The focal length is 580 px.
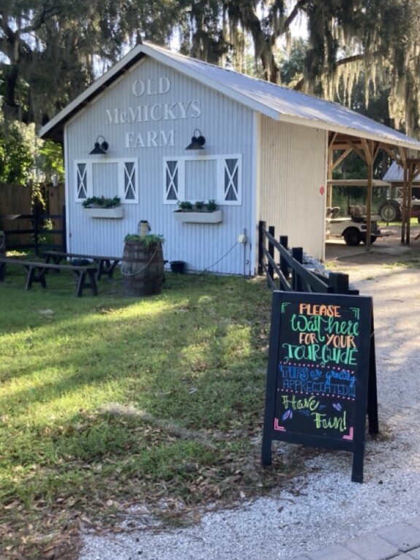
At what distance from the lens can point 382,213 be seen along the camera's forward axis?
95.2 feet

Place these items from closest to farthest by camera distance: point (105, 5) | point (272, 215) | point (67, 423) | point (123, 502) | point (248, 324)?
point (123, 502) → point (67, 423) → point (248, 324) → point (272, 215) → point (105, 5)

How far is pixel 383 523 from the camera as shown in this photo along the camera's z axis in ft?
9.60

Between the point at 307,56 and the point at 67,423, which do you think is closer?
the point at 67,423

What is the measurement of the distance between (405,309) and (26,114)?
42.8 feet

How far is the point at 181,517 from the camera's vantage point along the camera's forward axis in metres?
2.97

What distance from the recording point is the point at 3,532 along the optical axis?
2774mm

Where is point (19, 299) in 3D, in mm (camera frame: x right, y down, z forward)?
(-2883, 292, 8702)

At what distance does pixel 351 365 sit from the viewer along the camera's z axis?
331 cm

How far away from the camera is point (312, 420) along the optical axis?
3369 millimetres

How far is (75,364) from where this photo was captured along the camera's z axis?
533 centimetres

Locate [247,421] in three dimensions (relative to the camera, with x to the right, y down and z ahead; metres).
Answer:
(0.26, 0.99, 4.13)

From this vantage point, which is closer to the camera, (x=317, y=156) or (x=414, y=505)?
(x=414, y=505)

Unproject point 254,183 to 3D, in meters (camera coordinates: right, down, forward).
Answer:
(0.78, -1.70, 10.20)

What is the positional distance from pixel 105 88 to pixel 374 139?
5939 millimetres

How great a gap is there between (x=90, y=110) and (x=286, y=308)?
10.3 m

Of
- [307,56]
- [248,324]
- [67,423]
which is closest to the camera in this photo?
[67,423]

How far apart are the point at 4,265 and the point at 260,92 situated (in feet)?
19.3

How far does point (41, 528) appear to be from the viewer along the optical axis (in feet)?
9.25

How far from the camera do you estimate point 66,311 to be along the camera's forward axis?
7807mm

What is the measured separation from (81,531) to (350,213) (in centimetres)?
2061

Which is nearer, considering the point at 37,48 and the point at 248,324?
the point at 248,324

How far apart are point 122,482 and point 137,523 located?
1.26 ft
